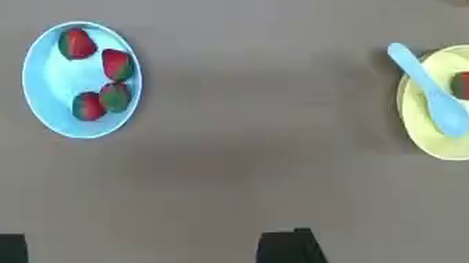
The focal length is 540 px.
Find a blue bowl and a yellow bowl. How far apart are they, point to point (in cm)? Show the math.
Blue bowl: pixel (82, 80), depth ≈ 57.6 cm
Yellow bowl: pixel (459, 100), depth ≈ 57.0 cm
Difference in the image plane ≈ 40.2 cm
Depth difference = 57.6 − 57.0 = 0.6 cm
Distance = √(difference in the image plane² + depth difference²) = √(40.2² + 0.6²) = 40.2 cm
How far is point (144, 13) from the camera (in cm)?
57.1
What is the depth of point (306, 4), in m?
0.568
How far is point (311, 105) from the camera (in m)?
0.587
